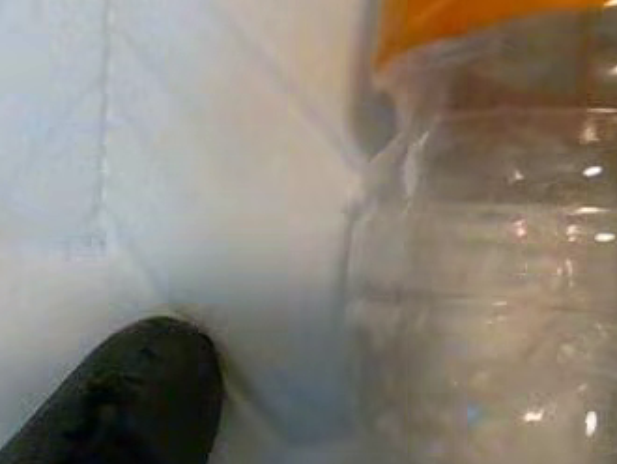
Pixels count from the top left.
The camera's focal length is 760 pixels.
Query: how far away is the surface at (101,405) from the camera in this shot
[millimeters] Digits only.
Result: 75
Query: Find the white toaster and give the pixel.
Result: no white toaster in this image
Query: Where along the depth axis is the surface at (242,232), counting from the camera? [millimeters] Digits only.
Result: 99
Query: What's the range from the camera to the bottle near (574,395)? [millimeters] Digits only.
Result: 70
